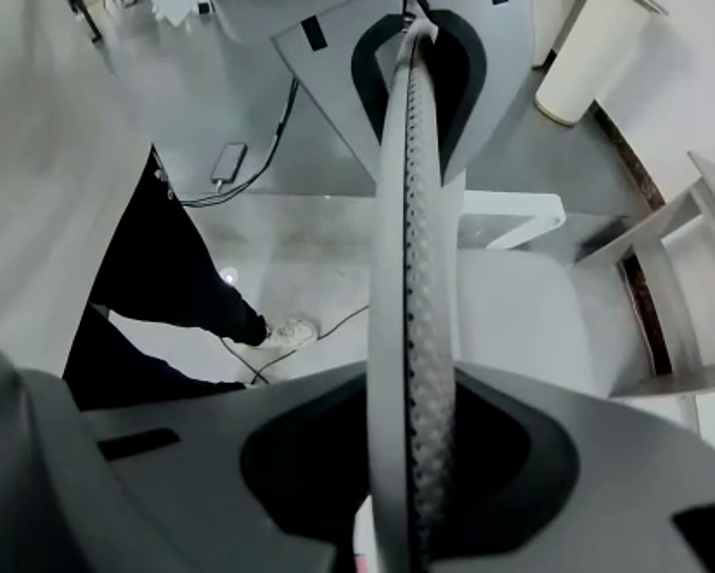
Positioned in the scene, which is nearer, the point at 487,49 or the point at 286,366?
the point at 487,49

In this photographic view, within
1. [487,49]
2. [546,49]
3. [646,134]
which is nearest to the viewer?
[487,49]

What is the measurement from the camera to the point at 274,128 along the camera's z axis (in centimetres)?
81.4

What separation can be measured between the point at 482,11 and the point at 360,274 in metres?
0.913

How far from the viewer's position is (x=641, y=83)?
0.555 metres

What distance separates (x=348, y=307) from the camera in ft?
3.026

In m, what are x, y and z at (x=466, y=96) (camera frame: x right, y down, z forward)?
(0.040, -0.074, 0.078)

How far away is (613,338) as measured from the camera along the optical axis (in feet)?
2.769

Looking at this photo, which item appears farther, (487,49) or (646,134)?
(646,134)

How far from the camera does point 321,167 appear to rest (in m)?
0.762

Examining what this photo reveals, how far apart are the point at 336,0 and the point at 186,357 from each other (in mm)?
1104

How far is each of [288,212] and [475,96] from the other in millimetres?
811

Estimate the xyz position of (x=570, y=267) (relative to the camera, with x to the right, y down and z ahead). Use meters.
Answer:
(0.983, -0.052, 0.963)

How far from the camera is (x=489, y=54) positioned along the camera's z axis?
0.196ft

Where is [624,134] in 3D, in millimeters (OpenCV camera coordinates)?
(1412, -776, 776)

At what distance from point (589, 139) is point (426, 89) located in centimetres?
155.6

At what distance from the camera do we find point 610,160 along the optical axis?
0.827 metres

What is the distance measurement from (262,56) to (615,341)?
7.297 ft

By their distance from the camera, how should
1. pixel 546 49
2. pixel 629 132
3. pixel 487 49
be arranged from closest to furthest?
pixel 487 49 < pixel 629 132 < pixel 546 49

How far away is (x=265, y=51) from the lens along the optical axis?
3.391ft

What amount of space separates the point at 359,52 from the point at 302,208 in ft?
2.512

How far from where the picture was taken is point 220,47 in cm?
108.6

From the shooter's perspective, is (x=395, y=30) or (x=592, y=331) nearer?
(x=395, y=30)
